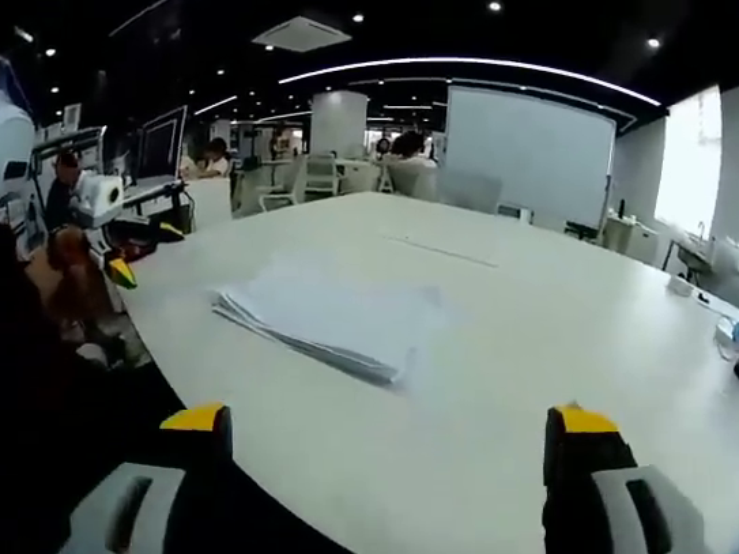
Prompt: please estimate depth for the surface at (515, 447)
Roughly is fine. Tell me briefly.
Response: The surface at (515, 447) has a depth from the camera of 19 cm.

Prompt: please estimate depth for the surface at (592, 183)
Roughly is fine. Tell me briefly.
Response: The surface at (592, 183) has a depth from the camera of 105 cm.

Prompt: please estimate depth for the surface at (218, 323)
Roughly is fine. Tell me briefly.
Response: The surface at (218, 323) has a depth from the camera of 34 cm.

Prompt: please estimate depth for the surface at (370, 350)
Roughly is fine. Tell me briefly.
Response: The surface at (370, 350) has a depth from the camera of 31 cm.

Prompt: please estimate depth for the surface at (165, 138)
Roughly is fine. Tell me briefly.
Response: The surface at (165, 138) has a depth from the camera of 69 cm.

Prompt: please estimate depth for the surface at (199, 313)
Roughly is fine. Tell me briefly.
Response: The surface at (199, 313) has a depth from the camera of 36 cm.

